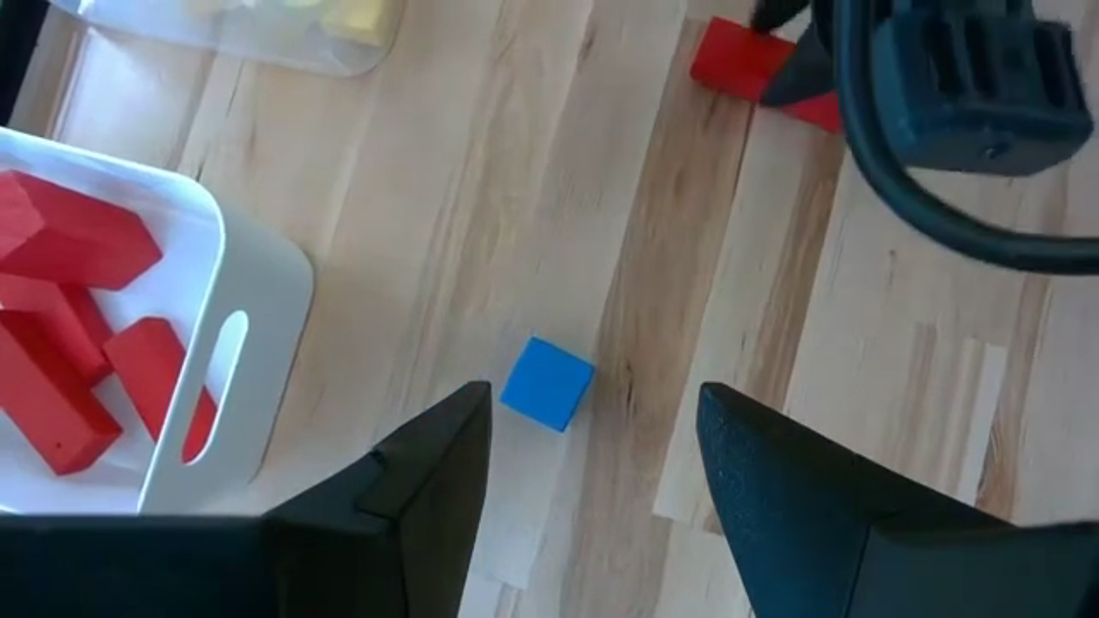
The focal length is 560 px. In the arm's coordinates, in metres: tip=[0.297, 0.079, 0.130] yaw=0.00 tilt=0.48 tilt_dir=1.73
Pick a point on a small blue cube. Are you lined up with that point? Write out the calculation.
Small blue cube: pixel (552, 375)
Where the gripper would land: (602, 394)
Gap right in the picture: about -0.021 m
Gap up in the picture: about 0.008 m
Picture right, in the arm's axes = (cos(yaw), sin(yaw)) = (cos(0.00), sin(0.00)) = (1.000, 0.000)
Picture up, in the arm's axes = (-sin(yaw), cos(yaw)) = (0.000, 1.000)
Move = gap right * picture right + gap up * picture up = -0.021 * (1.000, 0.000) + 0.008 * (0.000, 1.000) = (-0.021, 0.008) m
Target = tip + move = (0.297, 0.079) + (-0.021, 0.008) = (0.276, 0.087) m
Distance to move = sqrt((-0.021)^2 + 0.008^2) = 0.022 m
Lined up (within 0.02 m)? 0.022 >= 0.02, so no
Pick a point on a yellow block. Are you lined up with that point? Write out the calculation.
Yellow block: pixel (368, 31)
Where the gripper would land: (602, 394)
Gap right in the picture: about -0.109 m
Gap up in the picture: about 0.171 m
Picture right, in the arm's axes = (cos(yaw), sin(yaw)) = (cos(0.00), sin(0.00)) = (1.000, 0.000)
Picture up, in the arm's axes = (-sin(yaw), cos(yaw)) = (0.000, 1.000)
Move = gap right * picture right + gap up * picture up = -0.109 * (1.000, 0.000) + 0.171 * (0.000, 1.000) = (-0.109, 0.171) m
Target = tip + move = (0.297, 0.079) + (-0.109, 0.171) = (0.188, 0.250) m
Distance to move = sqrt((-0.109)^2 + 0.171^2) = 0.203 m
Lined up (within 0.02 m)? 0.203 >= 0.02, so no
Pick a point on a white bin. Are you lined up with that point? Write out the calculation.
White bin: pixel (227, 285)
Where the gripper would land: (602, 394)
Gap right in the picture: about -0.130 m
Gap up in the picture: about 0.039 m
Picture right, in the arm's axes = (cos(yaw), sin(yaw)) = (cos(0.00), sin(0.00)) = (1.000, 0.000)
Picture up, in the arm's axes = (-sin(yaw), cos(yaw)) = (0.000, 1.000)
Move = gap right * picture right + gap up * picture up = -0.130 * (1.000, 0.000) + 0.039 * (0.000, 1.000) = (-0.130, 0.039) m
Target = tip + move = (0.297, 0.079) + (-0.130, 0.039) = (0.167, 0.118) m
Distance to move = sqrt((-0.130)^2 + 0.039^2) = 0.136 m
Lined up (within 0.02 m)? 0.136 >= 0.02, so no
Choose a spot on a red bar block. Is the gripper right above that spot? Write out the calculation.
Red bar block: pixel (78, 241)
Where the gripper would land: (602, 394)
Gap right in the picture: about -0.214 m
Gap up in the picture: about 0.063 m
Picture right, in the arm's axes = (cos(yaw), sin(yaw)) = (cos(0.00), sin(0.00)) = (1.000, 0.000)
Picture up, in the arm's axes = (-sin(yaw), cos(yaw)) = (0.000, 1.000)
Move = gap right * picture right + gap up * picture up = -0.214 * (1.000, 0.000) + 0.063 * (0.000, 1.000) = (-0.214, 0.063) m
Target = tip + move = (0.297, 0.079) + (-0.214, 0.063) = (0.083, 0.142) m
Distance to move = sqrt((-0.214)^2 + 0.063^2) = 0.223 m
Lined up (within 0.02 m)? 0.223 >= 0.02, so no
